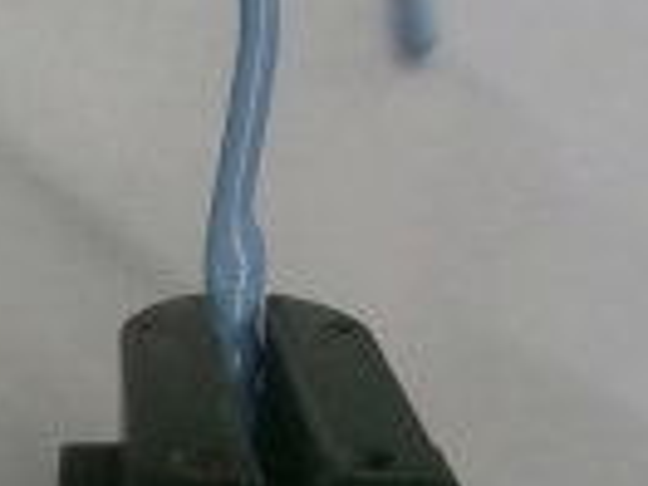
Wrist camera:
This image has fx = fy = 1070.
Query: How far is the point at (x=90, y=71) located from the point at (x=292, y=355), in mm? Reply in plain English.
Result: The point at (x=90, y=71) and the point at (x=292, y=355) are 98mm apart.
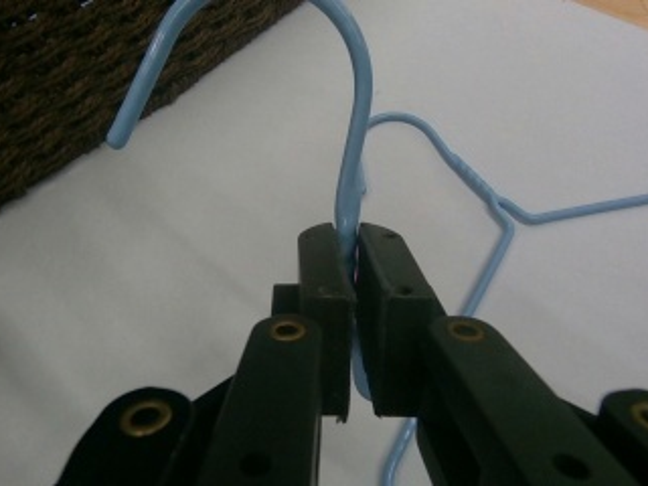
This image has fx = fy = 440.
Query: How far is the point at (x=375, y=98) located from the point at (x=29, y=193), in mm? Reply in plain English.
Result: The point at (x=375, y=98) and the point at (x=29, y=193) are 208mm apart.
